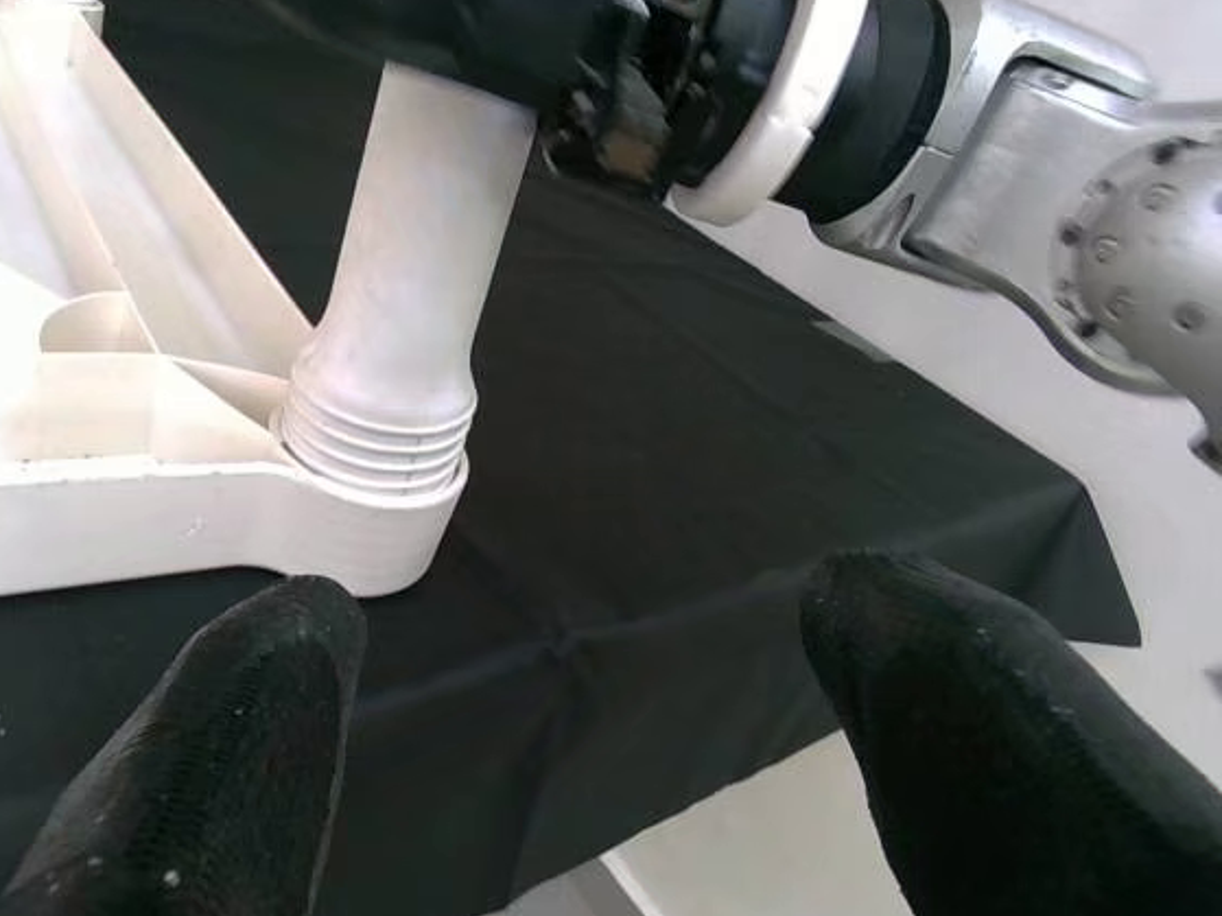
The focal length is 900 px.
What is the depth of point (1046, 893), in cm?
6.4
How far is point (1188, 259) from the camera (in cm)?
17.3
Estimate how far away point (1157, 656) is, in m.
0.53
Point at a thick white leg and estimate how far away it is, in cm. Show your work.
Pixel: (379, 412)
Edge pixels: (339, 268), (481, 304)
Span in pixels = √((481 - 339)² + (304 - 268)²) = 146 px
Real span ≈ 3.8 cm
Depth = focal length · real span / span in pixels = 900 · 3.8 / 146 = 23.4 cm
